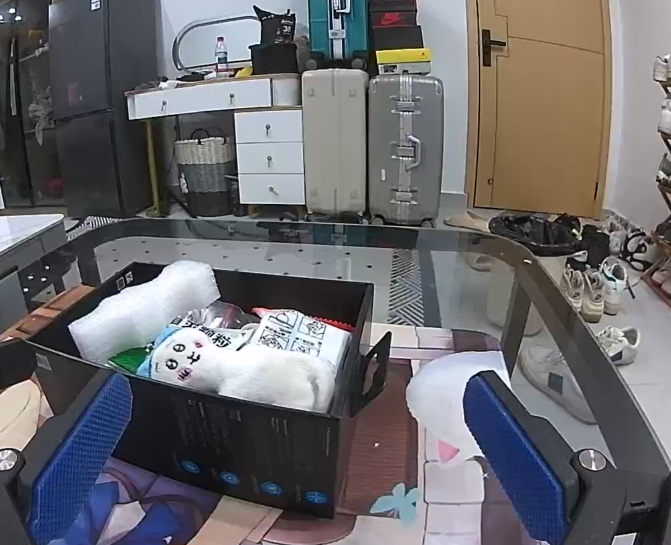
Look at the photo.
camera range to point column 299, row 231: 2.0 feet
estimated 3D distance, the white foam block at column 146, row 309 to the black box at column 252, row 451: 0.3 feet
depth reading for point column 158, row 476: 0.6 feet
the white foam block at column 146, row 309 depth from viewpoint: 0.7 feet
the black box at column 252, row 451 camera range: 0.5 feet
